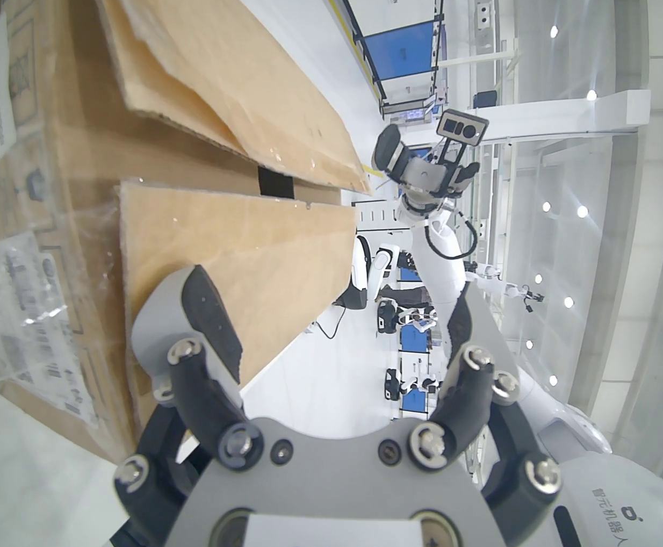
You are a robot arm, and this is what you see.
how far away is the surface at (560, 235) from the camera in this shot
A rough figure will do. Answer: 205 in
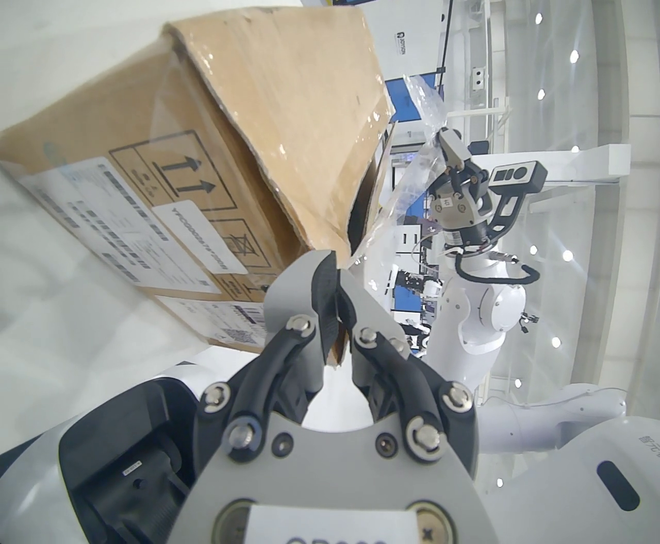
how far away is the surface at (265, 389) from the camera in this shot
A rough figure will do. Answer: 3 in
